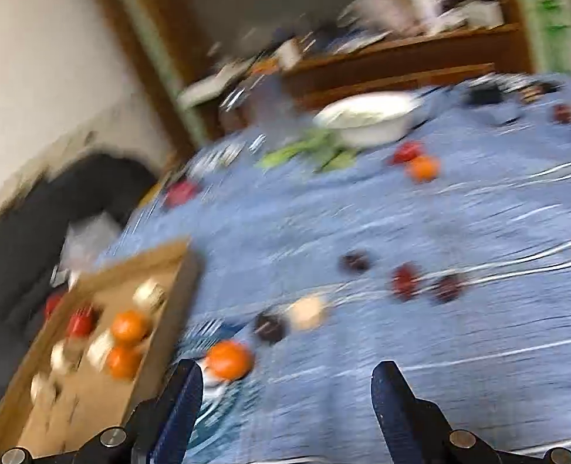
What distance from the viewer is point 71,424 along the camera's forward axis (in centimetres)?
26.2

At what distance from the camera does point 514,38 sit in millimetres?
744

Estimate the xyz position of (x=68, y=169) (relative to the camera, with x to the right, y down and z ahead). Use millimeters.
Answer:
(-876, -278, 1267)

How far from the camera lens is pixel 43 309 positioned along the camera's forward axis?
3.234 feet

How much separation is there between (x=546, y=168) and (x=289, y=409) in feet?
1.202

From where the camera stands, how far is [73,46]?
1.360 metres

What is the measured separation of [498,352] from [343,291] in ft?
0.455

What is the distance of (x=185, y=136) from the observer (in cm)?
165.8

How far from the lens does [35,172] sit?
1.246m

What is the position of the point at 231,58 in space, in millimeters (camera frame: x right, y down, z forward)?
(-226, -746, 1401)

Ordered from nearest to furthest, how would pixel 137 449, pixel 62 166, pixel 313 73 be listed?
pixel 137 449 → pixel 313 73 → pixel 62 166

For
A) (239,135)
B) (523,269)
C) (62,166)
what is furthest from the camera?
(62,166)

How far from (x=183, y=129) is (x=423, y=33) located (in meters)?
1.174

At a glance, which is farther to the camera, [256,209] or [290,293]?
[256,209]

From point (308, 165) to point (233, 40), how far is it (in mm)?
1100

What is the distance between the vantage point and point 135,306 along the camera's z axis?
39.2 centimetres

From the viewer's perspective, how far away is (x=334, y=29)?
1.122 meters

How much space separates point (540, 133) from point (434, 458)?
19.35 inches

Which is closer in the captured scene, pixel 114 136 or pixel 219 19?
pixel 219 19

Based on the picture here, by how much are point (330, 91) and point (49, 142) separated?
118.7 centimetres

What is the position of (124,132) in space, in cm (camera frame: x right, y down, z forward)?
(-79.5, -51.2, 163.0)

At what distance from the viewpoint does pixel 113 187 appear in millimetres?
1333
